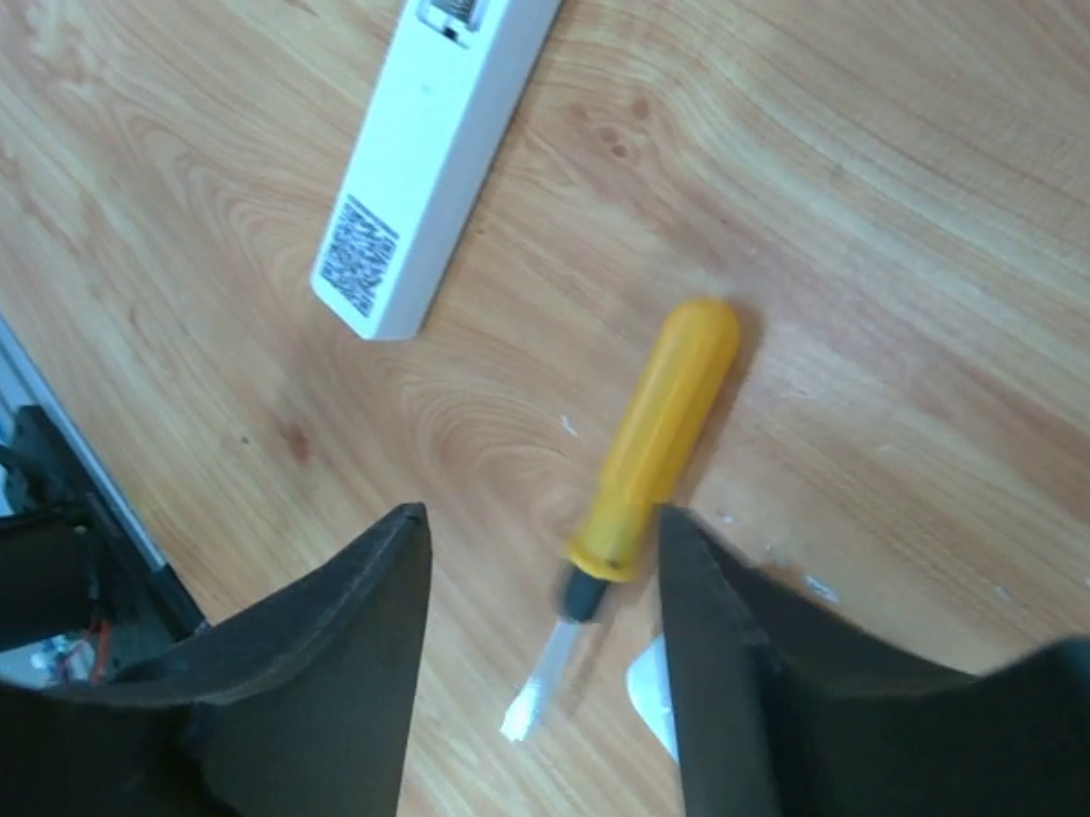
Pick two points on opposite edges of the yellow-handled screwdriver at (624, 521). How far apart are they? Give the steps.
Actual size ≈ 1.6 cm
Edges: (591, 507), (649, 533)
Size in pixels = √((649 - 591)² + (533 - 507)²) = 64 px
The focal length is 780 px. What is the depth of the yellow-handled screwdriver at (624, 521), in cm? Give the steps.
Distance from the camera = focal length × actual size / size in pixels = 780 × 1.6 / 64 = 19.5 cm
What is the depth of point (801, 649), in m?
0.078
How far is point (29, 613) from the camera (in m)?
0.356
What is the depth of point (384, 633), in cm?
10.6
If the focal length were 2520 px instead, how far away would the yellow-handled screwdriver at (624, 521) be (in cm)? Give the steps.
Distance from the camera = focal length × actual size / size in pixels = 2520 × 1.6 / 64 = 63.0 cm
